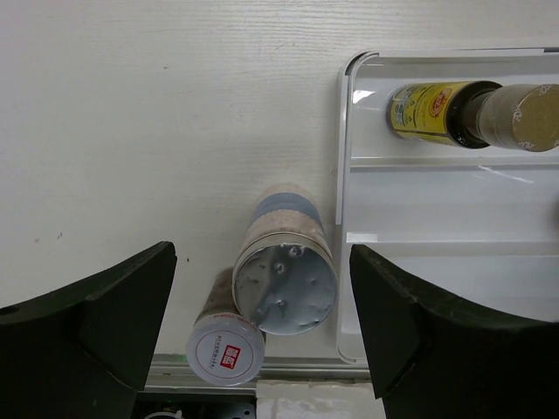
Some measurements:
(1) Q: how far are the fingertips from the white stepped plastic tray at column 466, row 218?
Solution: ~24.8 centimeters.
